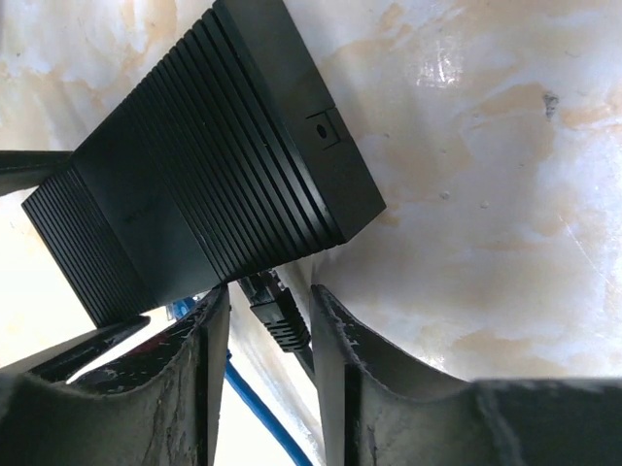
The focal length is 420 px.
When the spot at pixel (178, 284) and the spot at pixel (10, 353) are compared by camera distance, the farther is the spot at pixel (10, 353).
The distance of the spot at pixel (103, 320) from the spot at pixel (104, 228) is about 5 cm.
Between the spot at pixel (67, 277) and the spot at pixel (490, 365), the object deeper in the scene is the spot at pixel (67, 277).
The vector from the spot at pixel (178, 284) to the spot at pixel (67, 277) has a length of 6 cm.
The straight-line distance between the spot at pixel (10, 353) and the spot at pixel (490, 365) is 37 cm.
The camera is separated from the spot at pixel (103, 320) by 17 cm.
